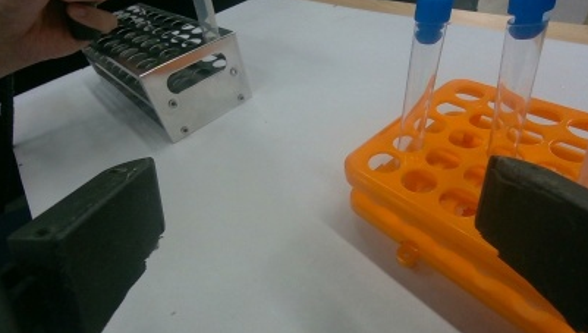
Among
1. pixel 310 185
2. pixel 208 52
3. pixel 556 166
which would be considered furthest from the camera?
pixel 208 52

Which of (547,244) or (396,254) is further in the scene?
(396,254)

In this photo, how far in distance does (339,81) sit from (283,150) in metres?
0.122

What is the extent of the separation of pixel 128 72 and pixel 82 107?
6.86 inches

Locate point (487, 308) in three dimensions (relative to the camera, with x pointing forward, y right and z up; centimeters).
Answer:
(15.9, 9.8, -7.2)

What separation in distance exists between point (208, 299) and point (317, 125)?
0.581 ft

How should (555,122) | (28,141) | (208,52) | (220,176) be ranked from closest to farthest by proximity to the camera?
(555,122) < (220,176) < (208,52) < (28,141)

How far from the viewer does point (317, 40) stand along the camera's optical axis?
44.2 cm

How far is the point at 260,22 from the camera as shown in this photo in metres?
0.531

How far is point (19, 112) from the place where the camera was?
43.1cm

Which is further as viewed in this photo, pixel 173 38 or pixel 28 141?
pixel 28 141

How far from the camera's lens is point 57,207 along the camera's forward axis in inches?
2.48

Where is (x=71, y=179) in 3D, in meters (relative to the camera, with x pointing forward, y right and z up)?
(0.303, -0.212, -0.013)

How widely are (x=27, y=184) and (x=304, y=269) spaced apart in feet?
0.963

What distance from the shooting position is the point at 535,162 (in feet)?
0.532

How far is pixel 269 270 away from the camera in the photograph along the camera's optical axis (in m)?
0.197

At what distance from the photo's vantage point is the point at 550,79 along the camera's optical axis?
0.290 m

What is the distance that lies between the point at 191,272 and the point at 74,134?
266 millimetres

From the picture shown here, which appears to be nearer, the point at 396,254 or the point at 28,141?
the point at 396,254

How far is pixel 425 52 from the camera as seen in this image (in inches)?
6.04

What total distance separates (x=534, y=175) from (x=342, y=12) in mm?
501

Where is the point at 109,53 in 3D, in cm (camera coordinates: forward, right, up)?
(32.4, -18.7, 11.5)

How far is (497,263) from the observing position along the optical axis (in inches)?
5.09
